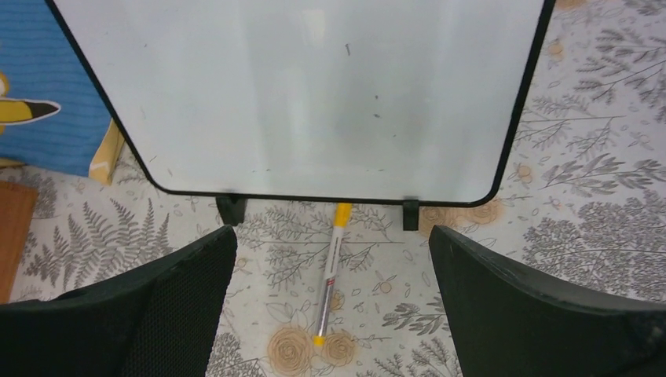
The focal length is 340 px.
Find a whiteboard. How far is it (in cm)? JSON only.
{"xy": [315, 98], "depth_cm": 22.8}
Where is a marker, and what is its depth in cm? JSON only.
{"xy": [343, 211], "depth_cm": 30.2}
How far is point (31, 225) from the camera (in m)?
0.35
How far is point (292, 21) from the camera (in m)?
0.20
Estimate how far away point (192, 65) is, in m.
0.23
